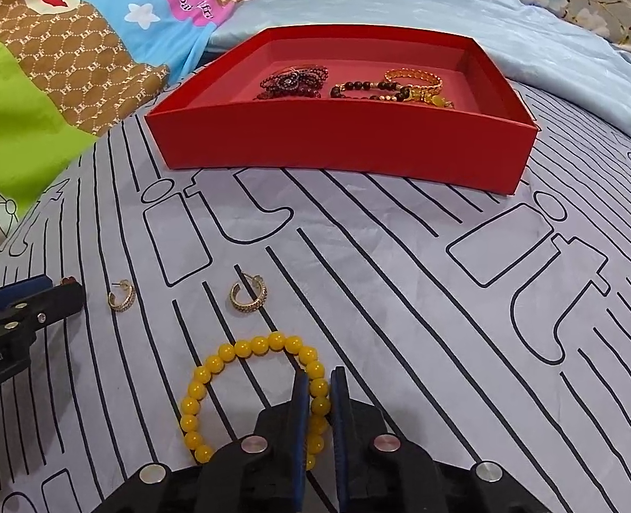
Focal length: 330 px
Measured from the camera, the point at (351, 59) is 34.1 cm away.
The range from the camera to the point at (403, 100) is 25.6 cm.
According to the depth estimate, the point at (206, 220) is 18.7 cm from the camera.
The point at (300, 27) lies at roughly 32.2 cm from the camera.
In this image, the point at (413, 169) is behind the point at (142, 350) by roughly 4.4 cm.
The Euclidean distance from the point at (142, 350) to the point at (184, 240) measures 6.8 cm.
